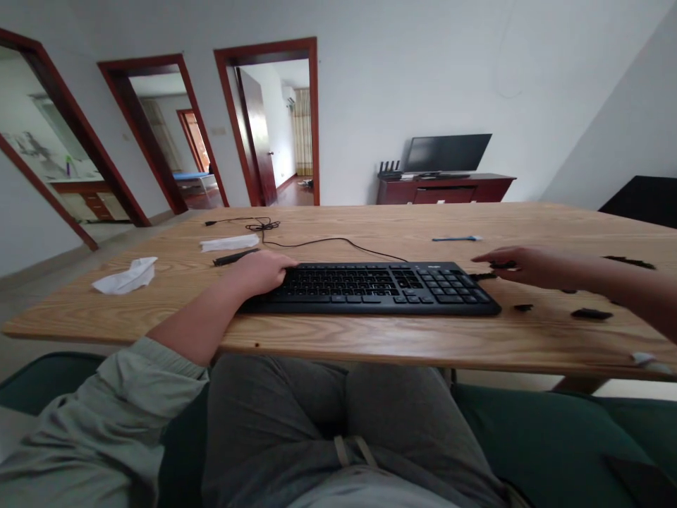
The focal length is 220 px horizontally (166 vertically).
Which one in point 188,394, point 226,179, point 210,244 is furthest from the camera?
point 226,179

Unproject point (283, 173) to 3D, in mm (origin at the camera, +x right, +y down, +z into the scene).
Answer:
(-1226, -2350, 4628)

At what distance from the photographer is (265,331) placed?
0.961ft

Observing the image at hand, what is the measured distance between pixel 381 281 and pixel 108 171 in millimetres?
2995

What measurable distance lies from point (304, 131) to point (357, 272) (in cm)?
657.8

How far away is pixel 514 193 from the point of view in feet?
8.02

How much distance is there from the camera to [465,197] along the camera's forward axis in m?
2.41

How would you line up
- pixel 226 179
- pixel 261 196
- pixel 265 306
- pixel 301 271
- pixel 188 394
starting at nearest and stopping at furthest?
pixel 188 394 → pixel 265 306 → pixel 301 271 → pixel 226 179 → pixel 261 196

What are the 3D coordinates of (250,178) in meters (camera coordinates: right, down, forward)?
(-1.077, -1.219, 2.508)

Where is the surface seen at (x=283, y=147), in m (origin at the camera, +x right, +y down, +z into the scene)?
(-1.228, -3.133, 4.654)

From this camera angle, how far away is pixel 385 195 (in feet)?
8.00

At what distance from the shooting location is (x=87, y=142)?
61.92 inches

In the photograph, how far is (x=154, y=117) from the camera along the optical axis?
4.36 m

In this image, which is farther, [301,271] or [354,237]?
[354,237]

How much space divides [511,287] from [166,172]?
329.8 cm

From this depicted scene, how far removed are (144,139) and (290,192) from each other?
313.9 cm

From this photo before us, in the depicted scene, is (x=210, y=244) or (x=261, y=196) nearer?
(x=210, y=244)

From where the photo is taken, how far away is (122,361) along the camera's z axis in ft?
0.61

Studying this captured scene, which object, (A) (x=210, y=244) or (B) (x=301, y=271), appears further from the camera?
(A) (x=210, y=244)

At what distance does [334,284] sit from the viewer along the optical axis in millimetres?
379

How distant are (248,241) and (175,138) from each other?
255.98 inches

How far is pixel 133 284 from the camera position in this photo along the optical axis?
1.190 feet

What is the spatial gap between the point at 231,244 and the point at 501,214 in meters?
0.86
